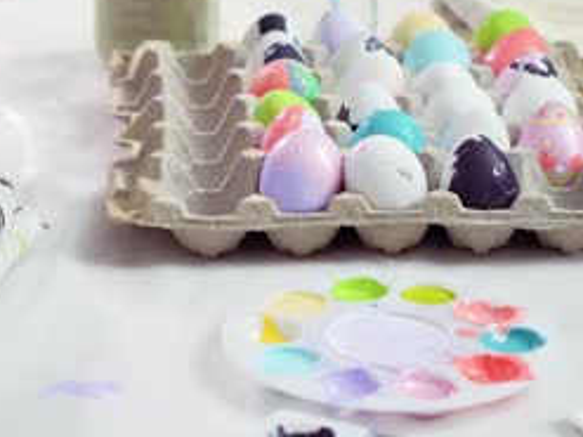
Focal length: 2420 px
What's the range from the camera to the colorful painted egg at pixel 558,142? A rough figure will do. 5 feet.
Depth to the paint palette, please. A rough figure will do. 4 feet.
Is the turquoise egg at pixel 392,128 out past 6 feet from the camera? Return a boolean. False
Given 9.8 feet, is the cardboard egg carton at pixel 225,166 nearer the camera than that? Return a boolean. True
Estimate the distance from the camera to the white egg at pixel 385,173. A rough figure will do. 4 feet.
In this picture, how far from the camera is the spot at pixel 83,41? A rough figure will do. 6 feet.
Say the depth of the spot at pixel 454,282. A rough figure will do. 4 feet.
